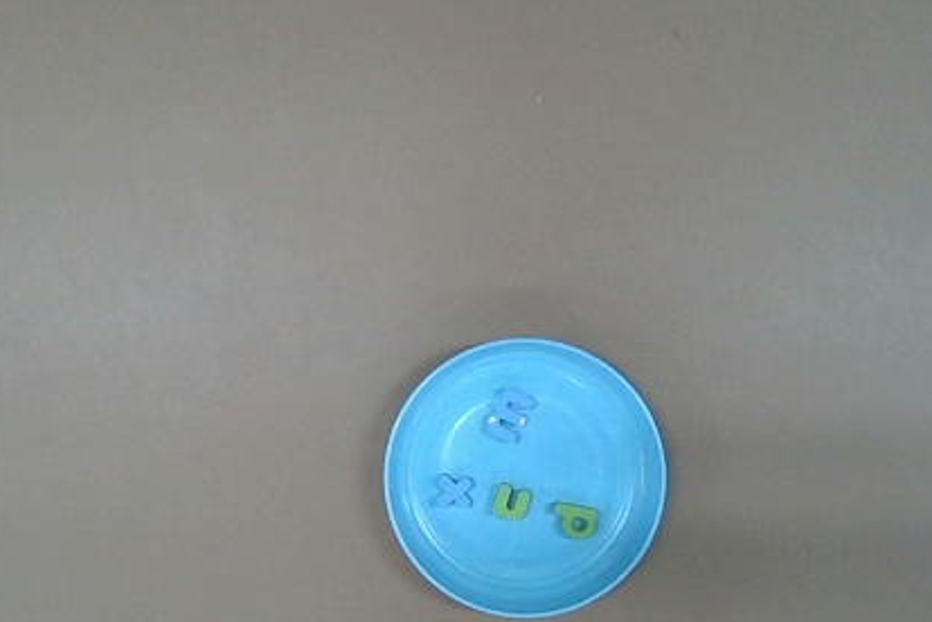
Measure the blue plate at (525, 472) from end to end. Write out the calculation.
Physical size ≈ 19.9 cm
Endpoints: (386, 477), (665, 477)
Size in pixels = 665 - 386 = 279 px
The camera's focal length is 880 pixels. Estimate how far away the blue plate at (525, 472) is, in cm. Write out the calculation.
Depth = focal length · physical size / size in pixels = 880 · 19.9 / 279 = 62.8 cm
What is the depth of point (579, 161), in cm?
64.5
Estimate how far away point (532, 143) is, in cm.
64.7
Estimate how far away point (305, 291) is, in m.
0.654
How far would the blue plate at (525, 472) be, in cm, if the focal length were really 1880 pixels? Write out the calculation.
Depth = focal length · physical size / size in pixels = 1880 · 19.9 / 279 = 134.1 cm
